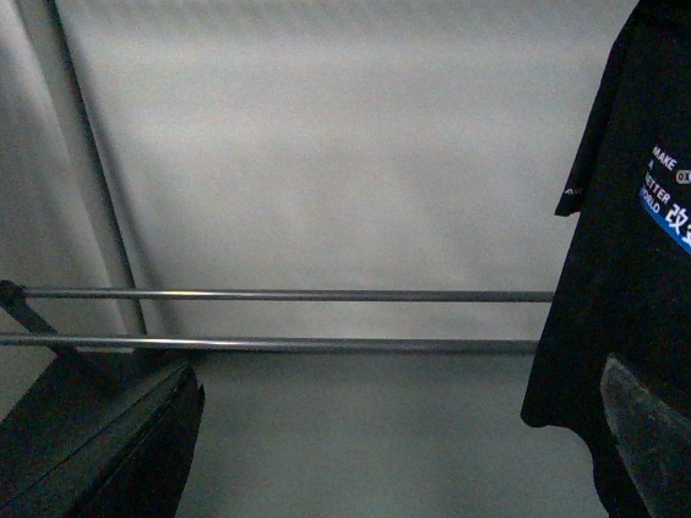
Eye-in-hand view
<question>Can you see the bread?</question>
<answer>no</answer>
<question>What's the range from the camera to the spot at (619, 348)?</question>
<answer>approx. 720 millimeters</answer>
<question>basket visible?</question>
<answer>no</answer>
